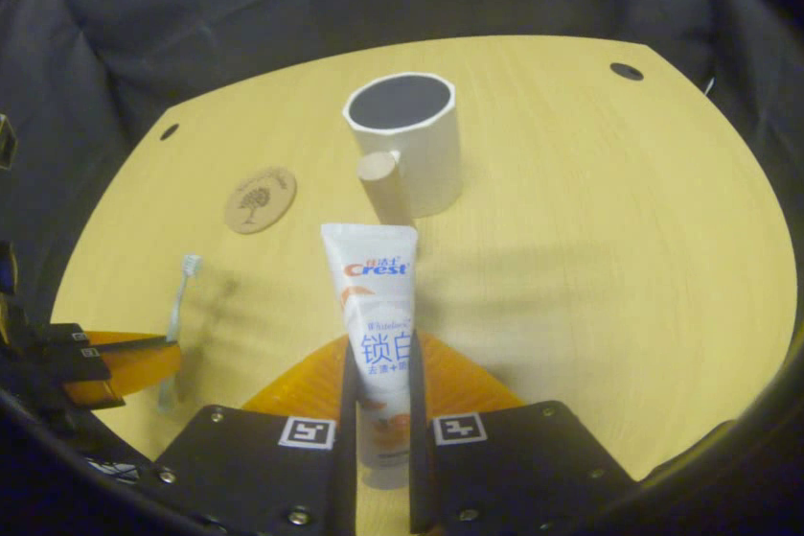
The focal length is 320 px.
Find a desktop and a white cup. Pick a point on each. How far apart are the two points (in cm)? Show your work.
Desktop: pixel (609, 240), depth ≈ 18.8 cm
White cup: pixel (410, 139), depth ≈ 17.5 cm
Offset across the image ≈ 17.0 cm
Depth offset = 18.8 - 17.5 = 1.3 cm
Total distance = √(offset across the image² + depth offset²) = √(17.0² + 1.3²) = 17.0 cm
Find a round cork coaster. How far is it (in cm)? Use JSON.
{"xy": [260, 198], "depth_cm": 30.5}
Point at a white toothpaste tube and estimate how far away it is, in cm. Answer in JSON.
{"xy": [376, 307], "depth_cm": 12.2}
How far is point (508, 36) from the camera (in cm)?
41.9
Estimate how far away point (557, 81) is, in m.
0.309
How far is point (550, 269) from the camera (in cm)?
19.3
